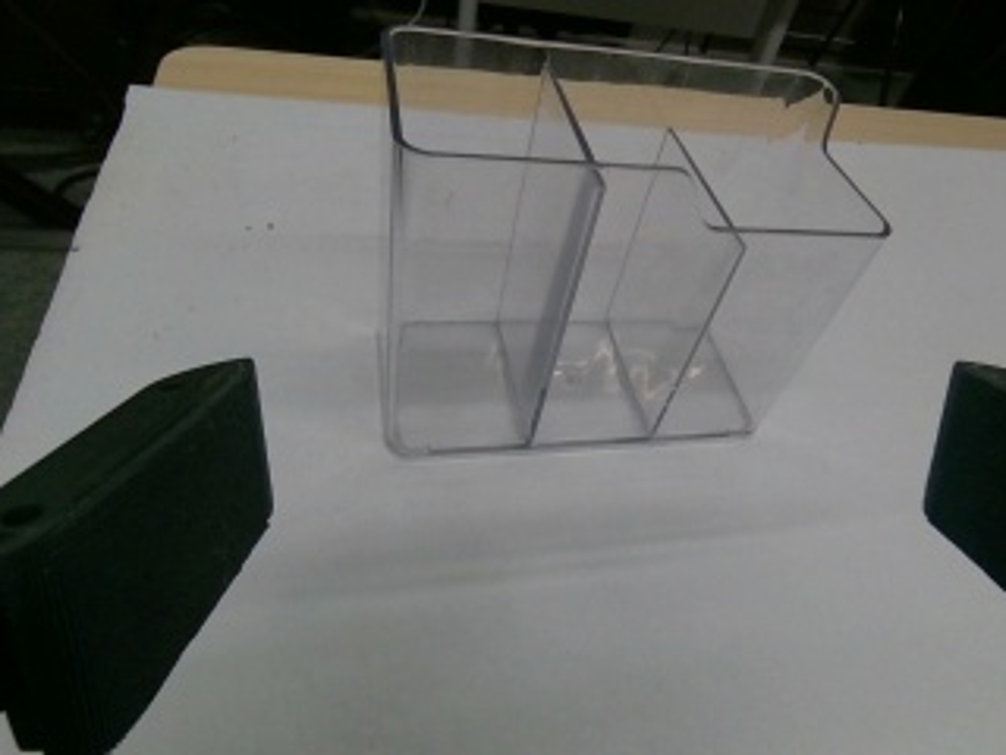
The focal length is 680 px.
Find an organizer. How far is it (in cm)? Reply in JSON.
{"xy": [633, 237], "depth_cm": 15.7}
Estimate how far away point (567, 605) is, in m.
0.185
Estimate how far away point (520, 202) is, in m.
0.143
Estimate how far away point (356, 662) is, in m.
0.165
